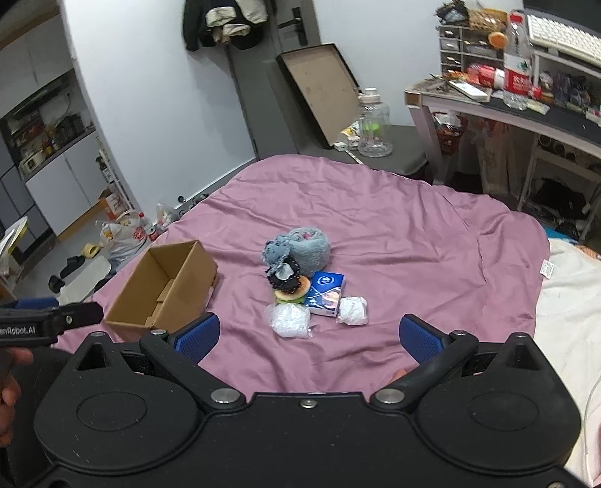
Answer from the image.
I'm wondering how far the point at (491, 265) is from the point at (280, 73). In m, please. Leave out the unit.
0.891
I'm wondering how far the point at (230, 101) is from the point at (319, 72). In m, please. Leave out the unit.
0.896
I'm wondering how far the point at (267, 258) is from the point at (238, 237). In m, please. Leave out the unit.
0.196
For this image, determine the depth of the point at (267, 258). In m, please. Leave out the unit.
0.457
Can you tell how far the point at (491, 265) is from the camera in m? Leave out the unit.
0.413
